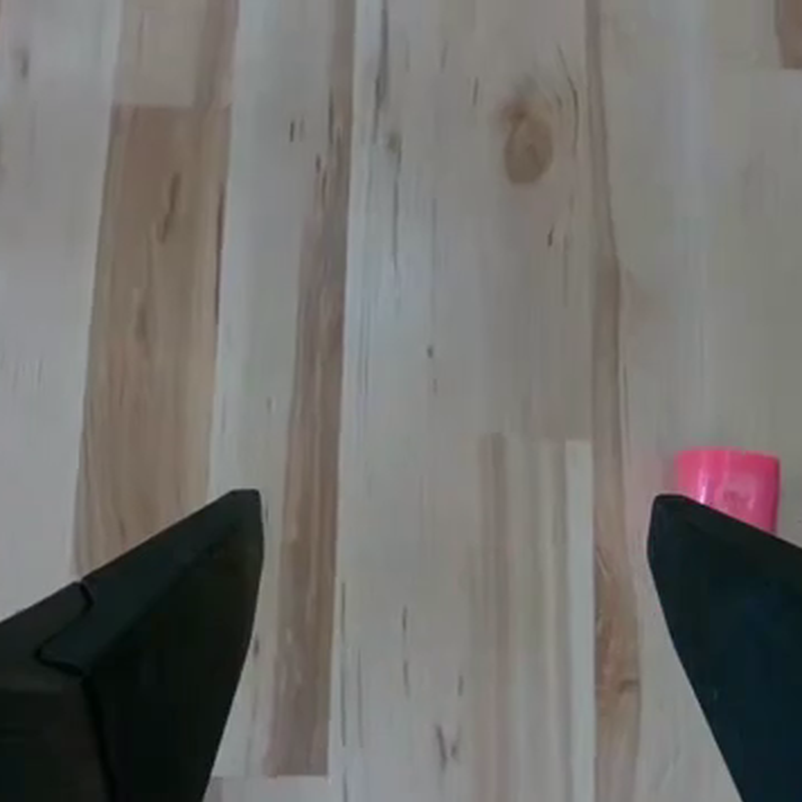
Q1. After a 4.5 cm push forward along its pointing axis, is the end effector still shy of the small pink block seen at (724, 487)? Return JSON.
A1. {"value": true}

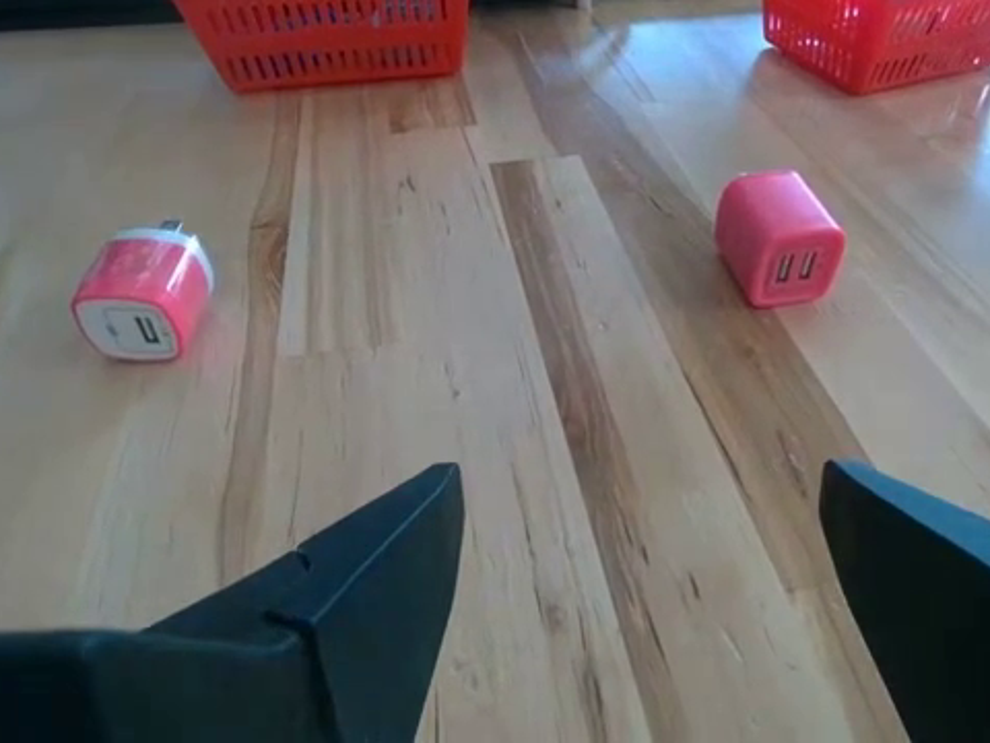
Q2. After a 20 cm push forward along its pointing axis, is the end effector still shy of the pink-and-white adapter seen at (139, 296)? Return JSON.
A2. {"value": false}

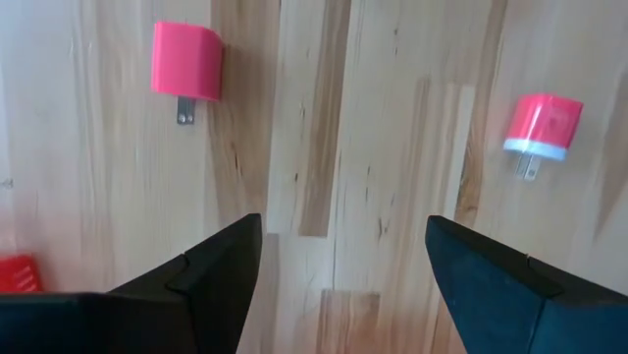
Q3. After a 4 cm push forward along its pointing axis, is the end effector still shy of the pink plug seen at (187, 62)? Return JSON.
A3. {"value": true}

